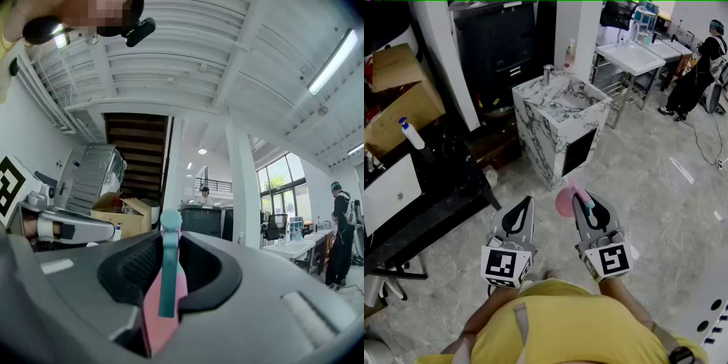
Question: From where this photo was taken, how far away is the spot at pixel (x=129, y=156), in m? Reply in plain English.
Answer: The camera is separated from the spot at pixel (x=129, y=156) by 2.18 m.

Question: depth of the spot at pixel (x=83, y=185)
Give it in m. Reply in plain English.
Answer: From the viewpoint of this photo, the spot at pixel (x=83, y=185) is 1.07 m away.

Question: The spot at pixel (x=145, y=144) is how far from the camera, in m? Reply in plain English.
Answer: In this image, the depth of the spot at pixel (x=145, y=144) is roughly 2.08 m.

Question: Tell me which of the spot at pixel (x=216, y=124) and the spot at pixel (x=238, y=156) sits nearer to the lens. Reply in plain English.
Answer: Between the spot at pixel (x=216, y=124) and the spot at pixel (x=238, y=156), the one more in the foreground is the spot at pixel (x=238, y=156).

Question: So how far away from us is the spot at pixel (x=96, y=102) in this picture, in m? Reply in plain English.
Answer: The camera is separated from the spot at pixel (x=96, y=102) by 1.19 m.

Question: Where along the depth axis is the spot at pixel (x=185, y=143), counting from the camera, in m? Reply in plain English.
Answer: The z-distance from the camera to the spot at pixel (x=185, y=143) is 6.01 m.

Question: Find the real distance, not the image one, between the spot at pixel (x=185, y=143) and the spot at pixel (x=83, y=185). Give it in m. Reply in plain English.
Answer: Going straight from the spot at pixel (x=185, y=143) to the spot at pixel (x=83, y=185) covers 5.65 m.

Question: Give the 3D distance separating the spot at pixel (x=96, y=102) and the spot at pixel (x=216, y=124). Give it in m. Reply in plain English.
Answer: Between the spot at pixel (x=96, y=102) and the spot at pixel (x=216, y=124), the distance is 2.04 m.

